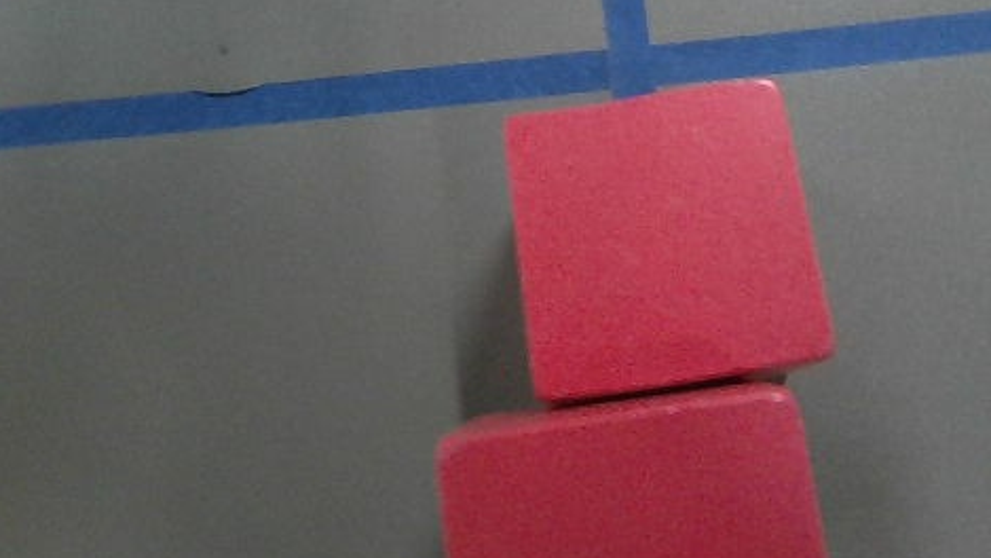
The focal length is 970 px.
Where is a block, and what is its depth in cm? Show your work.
Location: (660, 210)
Endpoints: (518, 260), (807, 220)
Size in pixels = √((807 - 518)² + (260 - 220)²) = 292 px
Physical size ≈ 5.0 cm
Distance = focal length × physical size / size in pixels = 970 × 5.0 / 292 = 16.6 cm
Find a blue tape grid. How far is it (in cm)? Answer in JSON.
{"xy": [632, 62], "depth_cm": 22.9}
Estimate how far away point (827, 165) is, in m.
0.219
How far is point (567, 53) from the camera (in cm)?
23.0
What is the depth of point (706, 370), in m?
0.162
